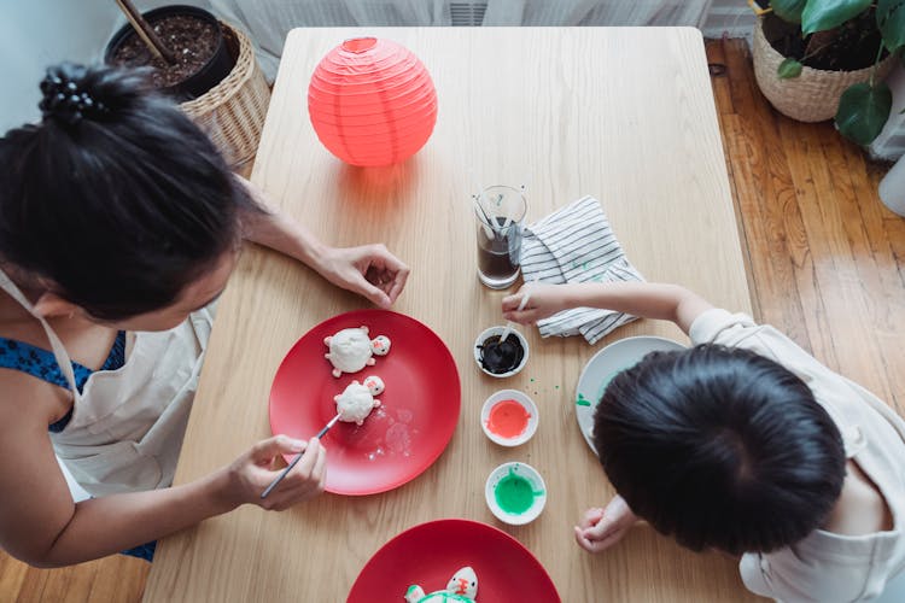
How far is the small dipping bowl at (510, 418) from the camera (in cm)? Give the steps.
Opposite edges: (480, 418), (539, 418)
True span ≈ 8.9 cm
Apparent span = 539 - 480 = 59 px
Focal length ≈ 590 px
Distance = focal length · true span / apparent span = 590 · 8.9 / 59 = 89.0 cm
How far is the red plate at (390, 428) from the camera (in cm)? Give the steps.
Opposite edges: (268, 401), (461, 401)
True span ≈ 30.2 cm
Apparent span = 461 - 268 = 193 px
Distance = focal length · true span / apparent span = 590 · 30.2 / 193 = 92.3 cm
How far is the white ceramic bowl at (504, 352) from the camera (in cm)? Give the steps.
Opposite edges: (473, 352), (529, 352)
True span ≈ 9.0 cm
Apparent span = 529 - 473 = 56 px
Distance = focal length · true span / apparent span = 590 · 9.0 / 56 = 94.8 cm
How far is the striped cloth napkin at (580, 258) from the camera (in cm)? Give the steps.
Opposite edges: (541, 218), (609, 334)
True span ≈ 23.1 cm
Apparent span = √((609 - 541)² + (334 - 218)²) = 134 px
Distance = focal length · true span / apparent span = 590 · 23.1 / 134 = 101.7 cm
